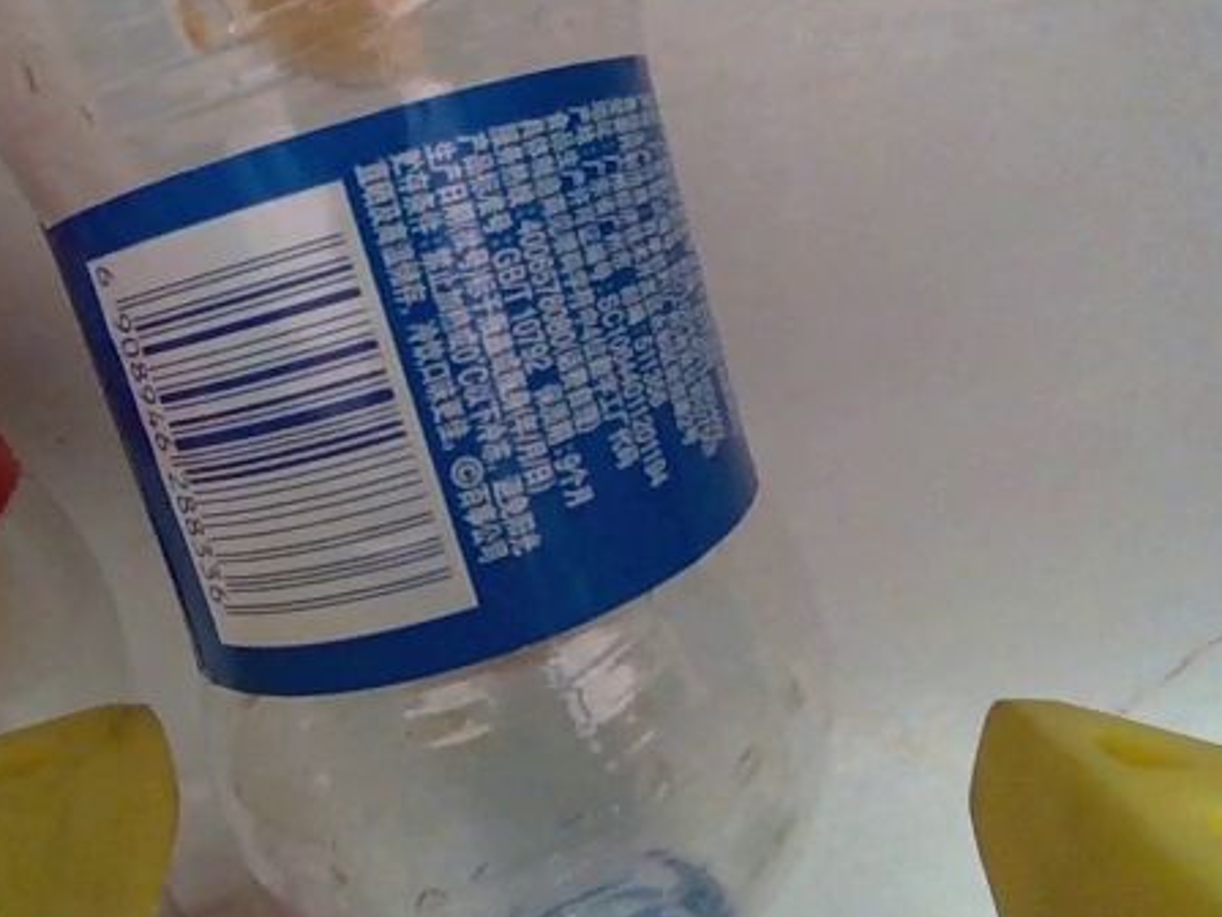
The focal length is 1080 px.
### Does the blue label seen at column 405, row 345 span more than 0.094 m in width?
No

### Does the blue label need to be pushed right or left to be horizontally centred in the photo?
Right

